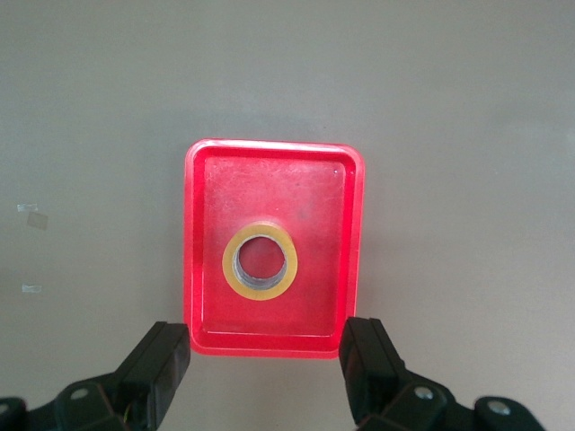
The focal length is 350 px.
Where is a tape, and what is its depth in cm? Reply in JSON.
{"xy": [252, 287], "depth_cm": 51.5}
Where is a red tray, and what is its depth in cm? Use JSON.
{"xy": [272, 208], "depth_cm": 54.5}
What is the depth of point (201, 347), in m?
0.539
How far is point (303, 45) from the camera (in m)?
0.519
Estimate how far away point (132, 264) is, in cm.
55.5
